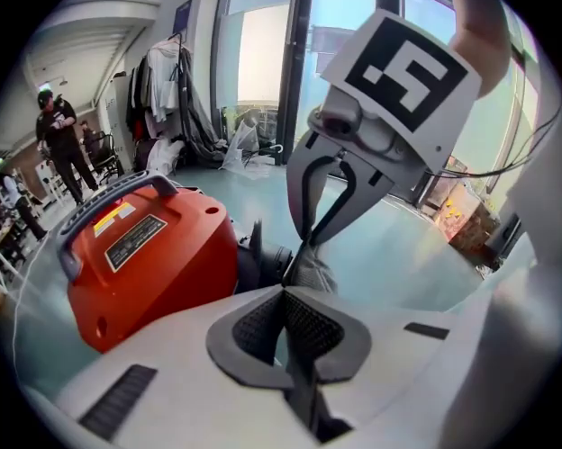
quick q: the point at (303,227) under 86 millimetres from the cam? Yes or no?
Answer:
No
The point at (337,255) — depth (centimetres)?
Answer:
Roughly 67.7 centimetres
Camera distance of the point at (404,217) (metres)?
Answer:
Roughly 1.021 metres
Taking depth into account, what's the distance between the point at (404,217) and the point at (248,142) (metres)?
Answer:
Roughly 1.735 metres
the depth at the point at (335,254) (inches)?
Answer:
Roughly 26.9 inches
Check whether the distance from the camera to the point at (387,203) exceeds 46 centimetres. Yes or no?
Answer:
Yes
